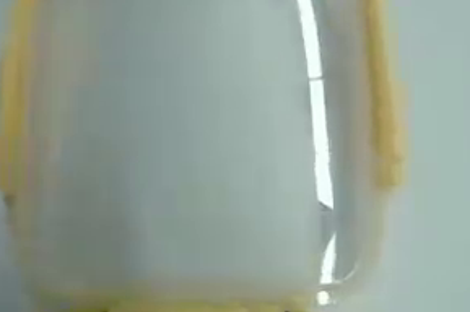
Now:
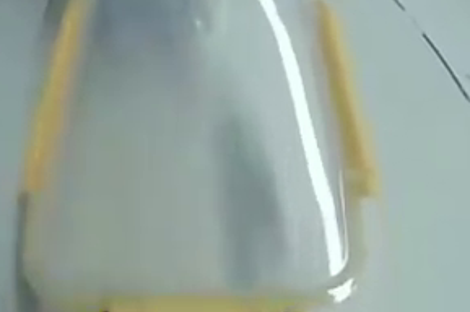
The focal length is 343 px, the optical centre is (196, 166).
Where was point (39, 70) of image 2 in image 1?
out of view
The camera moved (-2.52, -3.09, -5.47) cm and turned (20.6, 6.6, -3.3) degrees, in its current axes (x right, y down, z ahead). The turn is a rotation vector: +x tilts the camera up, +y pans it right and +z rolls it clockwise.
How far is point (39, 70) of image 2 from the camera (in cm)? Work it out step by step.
Match in image 1: out of view, so can't triangulate
Depth: about 24.7 cm
